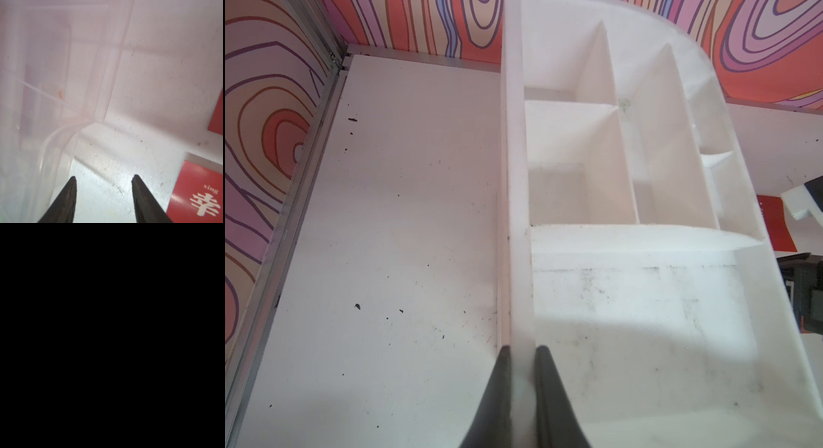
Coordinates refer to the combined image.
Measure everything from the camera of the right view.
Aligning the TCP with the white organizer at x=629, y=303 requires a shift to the right.
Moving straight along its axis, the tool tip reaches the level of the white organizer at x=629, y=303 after 6 cm.
